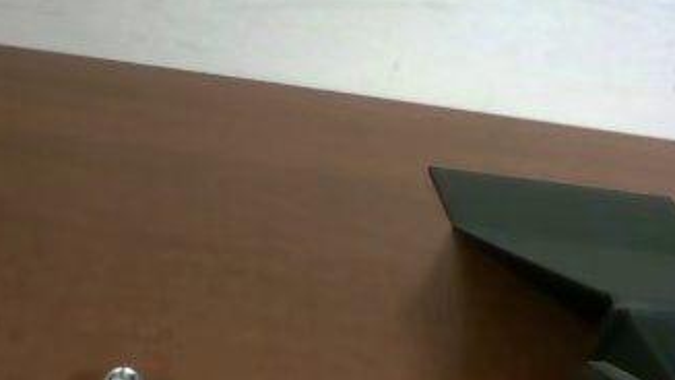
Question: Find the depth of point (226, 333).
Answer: 340 mm.

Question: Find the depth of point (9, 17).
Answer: 565 mm.

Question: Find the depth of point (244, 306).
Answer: 359 mm.

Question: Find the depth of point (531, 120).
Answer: 677 mm.

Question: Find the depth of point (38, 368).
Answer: 292 mm.

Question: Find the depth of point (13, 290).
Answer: 328 mm.

